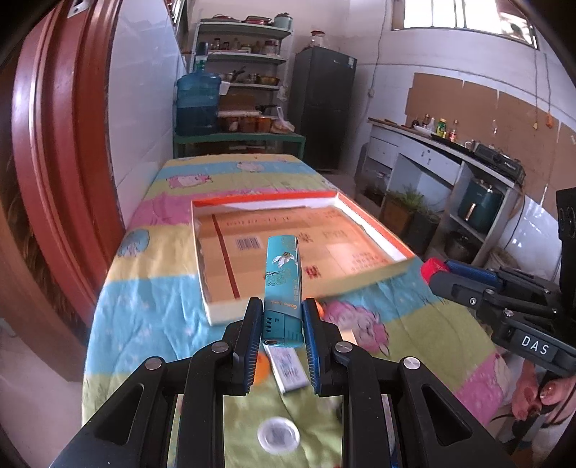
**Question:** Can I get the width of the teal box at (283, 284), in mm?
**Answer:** 21 mm

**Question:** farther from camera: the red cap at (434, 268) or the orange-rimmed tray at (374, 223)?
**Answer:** The orange-rimmed tray

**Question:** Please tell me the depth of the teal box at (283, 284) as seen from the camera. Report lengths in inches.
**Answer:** 5.1 in

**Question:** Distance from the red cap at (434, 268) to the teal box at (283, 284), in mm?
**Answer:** 117 mm

